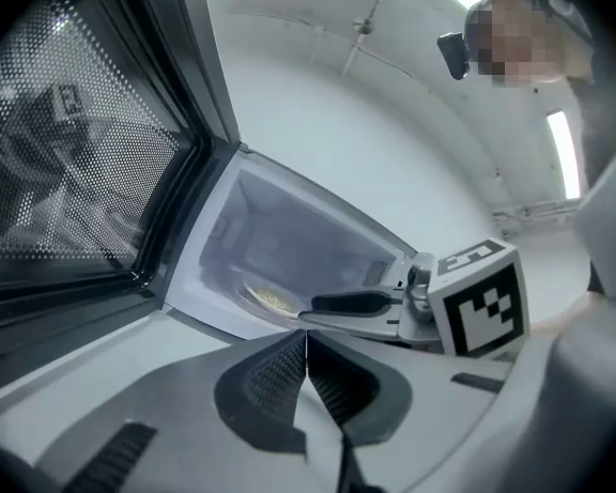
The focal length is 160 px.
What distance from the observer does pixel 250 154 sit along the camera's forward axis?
193 mm

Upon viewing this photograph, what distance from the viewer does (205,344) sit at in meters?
0.159

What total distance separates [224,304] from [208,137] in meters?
0.198

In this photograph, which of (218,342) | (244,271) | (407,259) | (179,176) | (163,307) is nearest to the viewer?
(179,176)

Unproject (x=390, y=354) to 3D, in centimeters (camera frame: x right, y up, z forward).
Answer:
(4.2, -5.3, 6.6)

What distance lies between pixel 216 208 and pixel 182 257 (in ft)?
0.251

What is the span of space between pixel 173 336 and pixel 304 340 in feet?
0.534

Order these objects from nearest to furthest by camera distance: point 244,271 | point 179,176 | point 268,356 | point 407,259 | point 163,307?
point 268,356
point 179,176
point 163,307
point 407,259
point 244,271

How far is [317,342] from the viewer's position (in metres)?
0.092

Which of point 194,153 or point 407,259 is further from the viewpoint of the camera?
point 407,259

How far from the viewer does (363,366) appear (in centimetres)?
6.0

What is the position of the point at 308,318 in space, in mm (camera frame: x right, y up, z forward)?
(1, -71, 152)

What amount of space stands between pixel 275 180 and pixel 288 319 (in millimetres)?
199

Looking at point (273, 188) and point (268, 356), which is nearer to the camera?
point (268, 356)

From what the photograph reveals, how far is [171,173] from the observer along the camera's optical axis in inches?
4.40

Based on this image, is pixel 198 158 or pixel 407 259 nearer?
pixel 198 158

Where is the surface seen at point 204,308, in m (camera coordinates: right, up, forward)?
(-0.133, -0.080, 0.178)

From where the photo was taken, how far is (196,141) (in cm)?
11.5

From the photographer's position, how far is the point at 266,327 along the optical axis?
0.200 m

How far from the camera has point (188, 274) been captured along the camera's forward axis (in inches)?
7.13

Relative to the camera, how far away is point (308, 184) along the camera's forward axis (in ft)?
0.700

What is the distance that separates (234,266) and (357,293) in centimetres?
35.1

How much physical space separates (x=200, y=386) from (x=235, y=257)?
414mm
